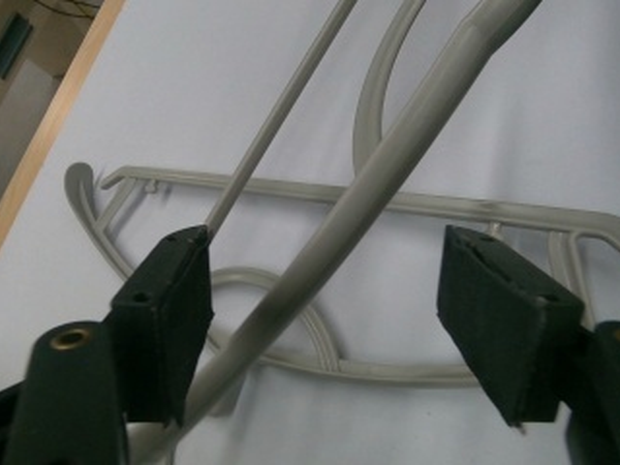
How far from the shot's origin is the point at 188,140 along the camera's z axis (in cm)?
32.2

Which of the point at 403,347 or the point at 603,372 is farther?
the point at 403,347

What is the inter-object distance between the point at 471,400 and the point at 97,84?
1.419ft

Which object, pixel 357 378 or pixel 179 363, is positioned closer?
pixel 179 363

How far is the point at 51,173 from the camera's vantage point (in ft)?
1.280

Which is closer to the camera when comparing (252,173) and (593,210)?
(593,210)

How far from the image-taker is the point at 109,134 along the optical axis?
0.372 metres

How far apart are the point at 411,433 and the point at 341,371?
0.039 meters

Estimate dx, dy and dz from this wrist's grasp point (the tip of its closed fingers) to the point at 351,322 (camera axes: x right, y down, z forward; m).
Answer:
(0.018, 0.038, 0.100)

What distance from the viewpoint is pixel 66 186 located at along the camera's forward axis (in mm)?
324

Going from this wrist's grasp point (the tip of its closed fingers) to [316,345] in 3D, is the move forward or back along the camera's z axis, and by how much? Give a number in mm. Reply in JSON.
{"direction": "forward", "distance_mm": 95}

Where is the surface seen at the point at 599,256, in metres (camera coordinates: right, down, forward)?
(0.120, 0.010, 0.181)

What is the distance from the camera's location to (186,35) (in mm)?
380

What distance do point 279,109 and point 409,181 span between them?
107 millimetres

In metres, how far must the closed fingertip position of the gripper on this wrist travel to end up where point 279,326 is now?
0.028

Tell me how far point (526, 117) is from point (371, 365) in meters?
0.145

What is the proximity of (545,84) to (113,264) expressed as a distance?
288mm

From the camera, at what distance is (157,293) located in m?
0.072

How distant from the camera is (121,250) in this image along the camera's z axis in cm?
30.7

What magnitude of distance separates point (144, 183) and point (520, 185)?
0.261 meters

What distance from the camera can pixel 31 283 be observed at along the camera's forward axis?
33.7cm

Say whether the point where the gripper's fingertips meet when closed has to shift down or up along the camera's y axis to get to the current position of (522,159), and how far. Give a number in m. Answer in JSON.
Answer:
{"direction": "up", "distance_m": 0.043}

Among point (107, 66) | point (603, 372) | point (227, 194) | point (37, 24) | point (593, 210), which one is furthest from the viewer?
point (37, 24)

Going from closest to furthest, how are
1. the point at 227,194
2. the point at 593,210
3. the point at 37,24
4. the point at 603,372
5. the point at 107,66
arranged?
the point at 603,372 → the point at 593,210 → the point at 227,194 → the point at 107,66 → the point at 37,24

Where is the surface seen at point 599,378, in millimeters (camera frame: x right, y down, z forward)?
(42, 21, 64)

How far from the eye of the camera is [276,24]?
33.0cm

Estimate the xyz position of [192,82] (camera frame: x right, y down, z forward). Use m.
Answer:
(-0.099, -0.126, 0.348)
